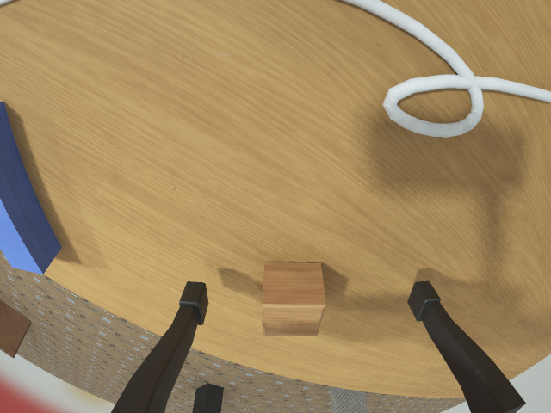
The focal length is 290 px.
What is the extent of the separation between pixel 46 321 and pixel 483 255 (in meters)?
2.42

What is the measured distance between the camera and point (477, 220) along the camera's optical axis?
12.6cm

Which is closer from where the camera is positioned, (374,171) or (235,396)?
(374,171)

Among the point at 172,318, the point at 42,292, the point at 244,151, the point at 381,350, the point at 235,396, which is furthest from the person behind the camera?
the point at 235,396

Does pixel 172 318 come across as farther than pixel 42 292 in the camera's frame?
No

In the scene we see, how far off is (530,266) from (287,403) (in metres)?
2.58

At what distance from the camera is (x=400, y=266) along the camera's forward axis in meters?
0.14

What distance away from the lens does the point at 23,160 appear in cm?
10.9

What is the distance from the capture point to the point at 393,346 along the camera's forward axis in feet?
0.67

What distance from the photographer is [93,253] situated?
146 mm

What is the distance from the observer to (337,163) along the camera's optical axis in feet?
0.36

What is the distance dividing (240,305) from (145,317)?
0.08m

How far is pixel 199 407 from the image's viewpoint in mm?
1714

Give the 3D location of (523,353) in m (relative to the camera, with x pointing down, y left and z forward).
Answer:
(0.214, -0.361, 0.267)

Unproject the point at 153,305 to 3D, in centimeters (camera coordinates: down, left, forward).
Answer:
(6.6, 8.2, 17.2)

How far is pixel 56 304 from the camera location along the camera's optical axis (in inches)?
52.43

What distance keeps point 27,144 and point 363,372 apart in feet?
1.02
